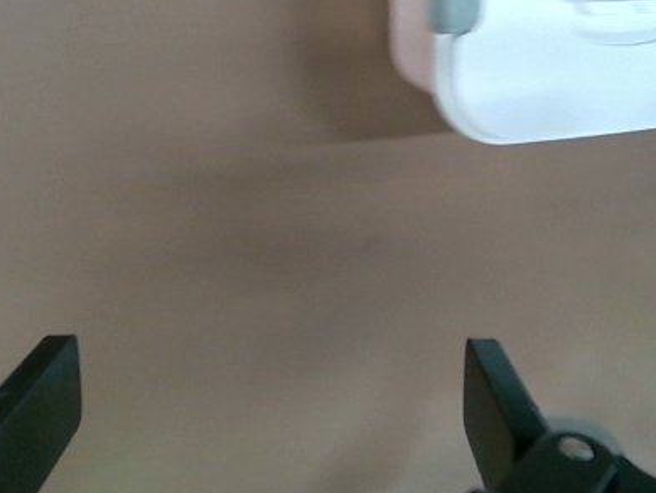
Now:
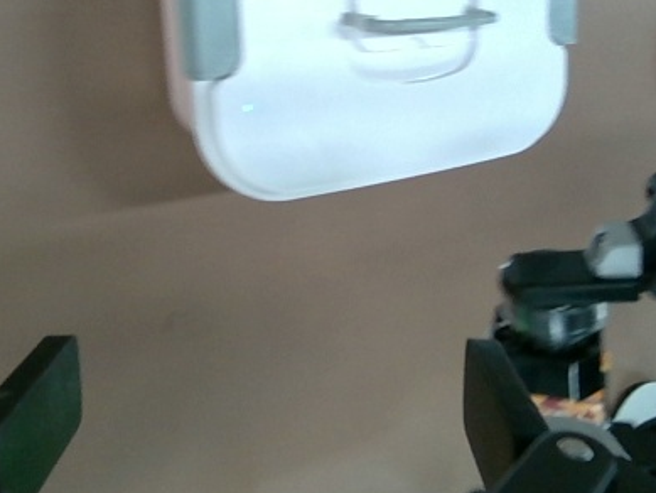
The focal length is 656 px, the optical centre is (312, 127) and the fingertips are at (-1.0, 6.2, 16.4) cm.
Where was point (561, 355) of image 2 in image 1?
out of view
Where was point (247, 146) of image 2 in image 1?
[480, 93]
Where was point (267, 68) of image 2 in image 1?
[503, 25]
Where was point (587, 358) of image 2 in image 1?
out of view
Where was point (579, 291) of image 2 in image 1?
out of view
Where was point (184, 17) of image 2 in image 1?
out of view
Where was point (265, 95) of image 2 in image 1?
[499, 49]
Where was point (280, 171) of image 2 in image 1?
[505, 118]
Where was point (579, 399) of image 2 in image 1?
out of view
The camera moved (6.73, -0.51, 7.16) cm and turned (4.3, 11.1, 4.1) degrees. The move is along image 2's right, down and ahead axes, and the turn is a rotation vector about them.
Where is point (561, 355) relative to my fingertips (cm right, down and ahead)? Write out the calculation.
Match in image 1: out of view, so can't triangulate
Estimated depth ≈ 21.7 cm
Right of the camera = (x - centre x) * depth / focal length = (561 - 312) * 21.7 / 656 = 8.2 cm
Down from the camera = (y - centre y) * depth / focal length = (355 - 127) * 21.7 / 656 = 7.5 cm
From the fingertips = (right, down, depth) - fingertips = (8.2, 7.5, 21.7) - (-1.0, 6.2, 16.4) = (9.2, 1.3, 5.3) cm
If I closed now, would that point be between the fingertips? no
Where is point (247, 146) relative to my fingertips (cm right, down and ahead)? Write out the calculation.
Match in image 1: (480, 93)
Lens distortion: small
Without the rotation = (480, 93) rotated by (-4.3, -11.1, -4.1) degrees = (348, 136)
Shift in x = 348 - 247 = 101 px
Pixels from centre = 348 - 312 = 36 px
Depth = (focal length * move right - pixels from centre * move ahead) / shift = (656 * 6.73 - 36 * 7.16) / 101 = (4414.88 - 257.76) / 101 = 4157.12 / 101 = 41.2 cm
Right of the camera = (x - centre x) * depth / focal length = (247 - 312) * 41.2 / 656 = -4.1 cm
Down from the camera = (y - centre y) * depth / focal length = (146 - 127) * 41.2 / 656 = 1.2 cm
From the fingertips = (right, down, depth) - fingertips = (-4.1, 1.2, 41.2) - (-1.0, 6.2, 16.4) = (-3.1, -5.0, 24.8) cm
If I closed now, would that point be between the fingertips? no
